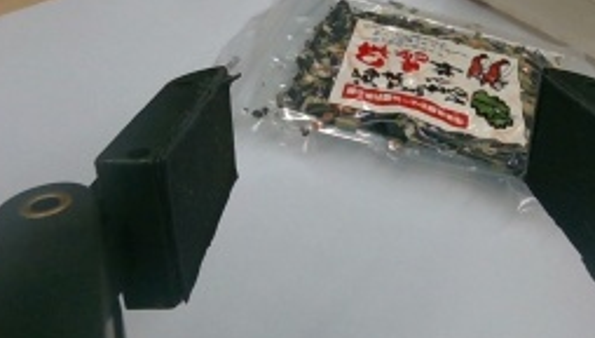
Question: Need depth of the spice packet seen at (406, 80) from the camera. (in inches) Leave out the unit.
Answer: 12.5

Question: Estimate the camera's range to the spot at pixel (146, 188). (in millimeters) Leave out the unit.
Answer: 76

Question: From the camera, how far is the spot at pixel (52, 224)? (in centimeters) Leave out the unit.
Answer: 7.2

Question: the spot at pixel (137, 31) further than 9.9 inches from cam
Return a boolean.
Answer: True

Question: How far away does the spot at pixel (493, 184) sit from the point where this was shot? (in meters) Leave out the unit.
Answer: 0.287

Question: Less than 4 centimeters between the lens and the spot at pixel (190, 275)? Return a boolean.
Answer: False

